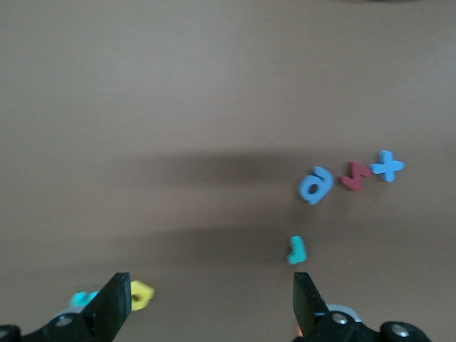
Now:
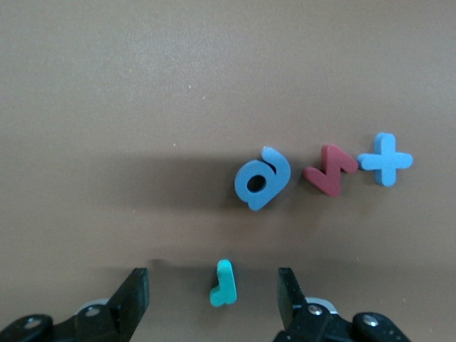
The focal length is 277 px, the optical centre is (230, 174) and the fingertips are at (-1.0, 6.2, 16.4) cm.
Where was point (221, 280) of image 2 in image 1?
[294, 248]
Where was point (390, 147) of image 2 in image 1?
[389, 159]
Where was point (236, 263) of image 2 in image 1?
[304, 237]
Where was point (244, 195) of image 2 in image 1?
[305, 196]
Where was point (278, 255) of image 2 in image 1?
[329, 230]
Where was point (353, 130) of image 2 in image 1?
[366, 150]
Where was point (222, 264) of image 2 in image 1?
[294, 239]
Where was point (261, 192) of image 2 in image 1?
[316, 194]
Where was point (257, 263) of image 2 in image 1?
[316, 236]
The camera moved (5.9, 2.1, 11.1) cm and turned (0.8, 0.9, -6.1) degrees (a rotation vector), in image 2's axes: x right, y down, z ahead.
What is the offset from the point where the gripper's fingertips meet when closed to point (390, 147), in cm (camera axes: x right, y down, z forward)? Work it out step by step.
Same point in image 1: (389, 159)
Lens distortion: small
With the camera's turn undone = (389, 159) rotated by (-0.8, -0.9, 6.1) degrees = (384, 180)
Parallax in y = 180 - 147 = 33 px
Pixels from centre = 180 - 174 = 6 px
Depth = (focal length * move down - pixels from centre * move ahead) / parallax = (277 * 2.1 - 6 * 11.1) / 33 = (581.7 - 66.6) / 33 = 515.1 / 33 = 15.6 cm
Right of the camera = (x - centre x) * depth / focal length = (390 - 230) * 15.6 / 277 = 9.0 cm
Down from the camera = (y - centre y) * depth / focal length = (147 - 174) * 15.6 / 277 = -1.5 cm
Offset = (right, down, depth) - fingertips = (9.0, -1.5, 15.6) - (-1.0, 6.2, 16.4) = (10.0, -7.7, -0.8) cm
Between the fingers? no
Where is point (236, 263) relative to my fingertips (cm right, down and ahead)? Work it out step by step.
Same point in image 1: (304, 237)
Lens distortion: small
With the camera's turn undone = (304, 237) rotated by (-0.8, -0.9, 6.1) degrees = (292, 248)
Parallax in x = 292 - 236 = 56 px
Pixels from centre = 292 - 230 = 62 px
Depth = (focal length * move right - pixels from centre * move ahead) / parallax = (277 * 5.9 - 62 * 11.1) / 56 = (1634.3 - 688.2) / 56 = 946.1 / 56 = 16.9 cm
Right of the camera = (x - centre x) * depth / focal length = (236 - 230) * 16.9 / 277 = 0.4 cm
Down from the camera = (y - centre y) * depth / focal length = (263 - 174) * 16.9 / 277 = 5.4 cm
Offset = (right, down, depth) - fingertips = (0.4, 5.4, 16.9) - (-1.0, 6.2, 16.4) = (1.4, -0.8, 0.5) cm
Between the fingers? yes
